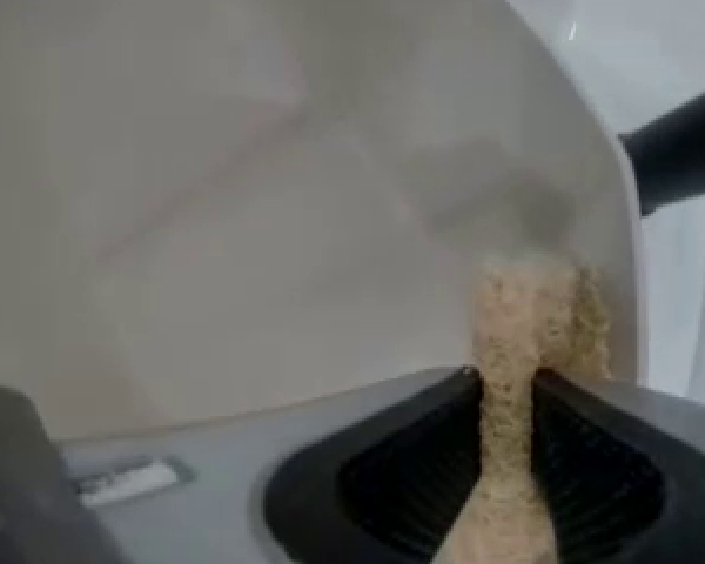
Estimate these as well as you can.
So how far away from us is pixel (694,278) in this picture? ~119 mm.
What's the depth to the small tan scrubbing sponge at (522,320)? ~105 mm.
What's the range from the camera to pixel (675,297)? ~122 mm.
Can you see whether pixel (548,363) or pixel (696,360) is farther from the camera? Pixel (696,360).
